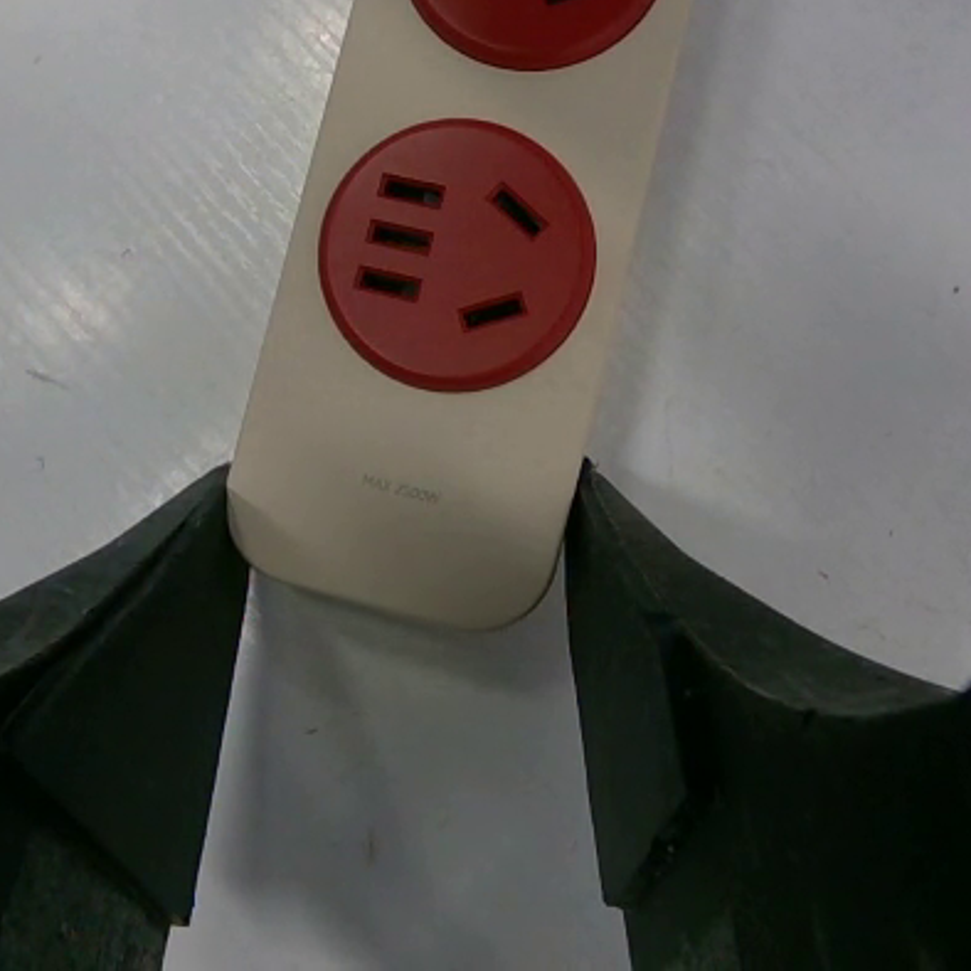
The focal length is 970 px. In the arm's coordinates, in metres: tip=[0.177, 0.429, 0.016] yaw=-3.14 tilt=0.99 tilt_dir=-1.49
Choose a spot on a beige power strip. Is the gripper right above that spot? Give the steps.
Beige power strip: at (405, 501)
Where the gripper would land: (404, 495)
Gap right in the image ~ 0.004 m
Gap up in the image ~ -0.001 m
Image right, in the arm's axes = (cos(yaw), sin(yaw)) = (cos(-3.14), sin(-3.14)) = (-1.000, -0.002)
Image up, in the arm's axes = (-sin(yaw), cos(yaw)) = (0.002, -1.000)
Move = gap right * image right + gap up * image up = 0.004 * (-1.000, -0.002) + (-0.001) * (0.002, -1.000) = (-0.004, 0.001) m
Goal = tip + move = (0.177, 0.429) + (-0.004, 0.001) = (0.173, 0.430) m
Length of the move = sqrt((-0.004)**2 + 0.001**2) = 0.004 m
Lined up (within 0.02 m)? 0.004 < 0.02, so yes
